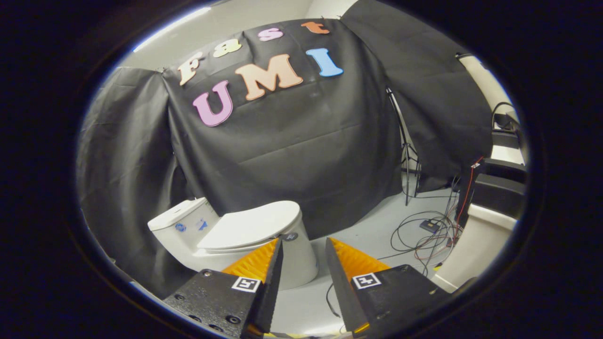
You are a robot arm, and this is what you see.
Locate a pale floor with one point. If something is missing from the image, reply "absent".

[367, 235]

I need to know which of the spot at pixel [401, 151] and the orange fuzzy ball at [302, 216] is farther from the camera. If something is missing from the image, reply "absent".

absent

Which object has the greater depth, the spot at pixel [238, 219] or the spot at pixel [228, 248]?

the spot at pixel [238, 219]

